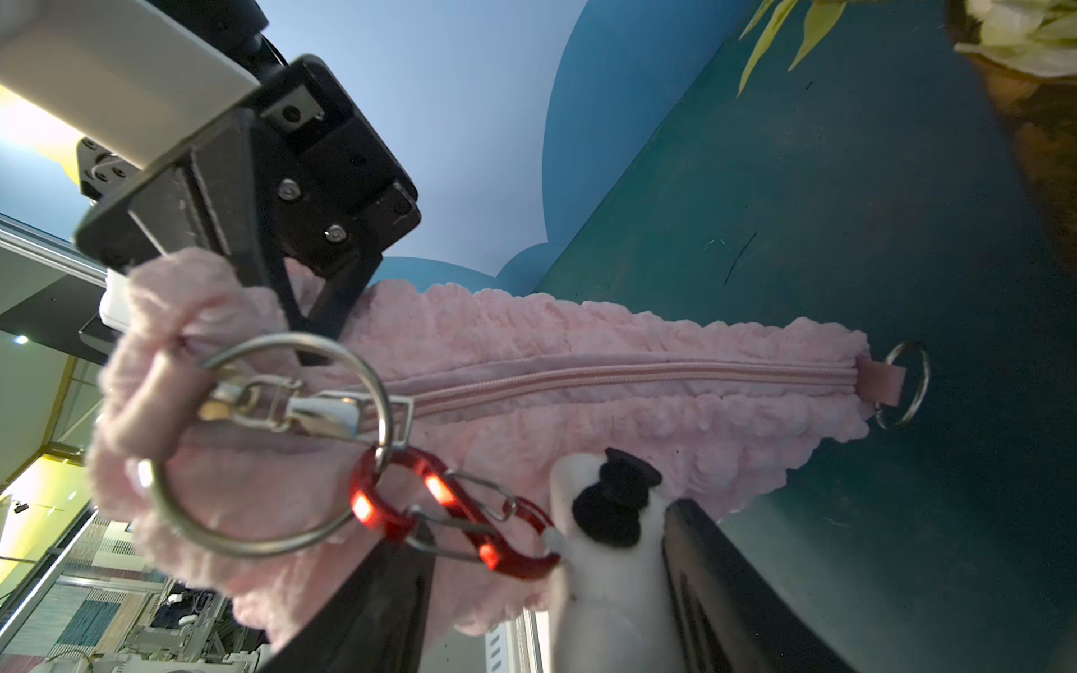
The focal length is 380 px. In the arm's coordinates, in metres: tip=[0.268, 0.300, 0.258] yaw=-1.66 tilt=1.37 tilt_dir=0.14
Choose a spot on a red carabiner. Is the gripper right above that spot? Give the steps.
Red carabiner: at (376, 512)
Spot straight below the gripper: (878, 646)
Gap right in the picture ≈ -0.007 m
Gap up in the picture ≈ -0.005 m (measured parallel to the ground, though from here the point appears above the landing spot)
Picture right, in the arm's axes = (cos(yaw), sin(yaw)) = (cos(-1.66), sin(-1.66)) = (-0.089, -0.996)
Picture up, in the arm's axes = (-sin(yaw), cos(yaw)) = (0.996, -0.089)
Move = gap right * picture right + gap up * picture up = -0.007 * (-0.089, -0.996) + (-0.005) * (0.996, -0.089) = (-0.004, 0.007) m
Target = tip + move = (0.268, 0.300) + (-0.004, 0.007) = (0.264, 0.307) m
Length of the move = sqrt((-0.004)^2 + 0.007^2) = 0.008 m
Lined up (within 0.02 m)? 0.008 < 0.02, so yes
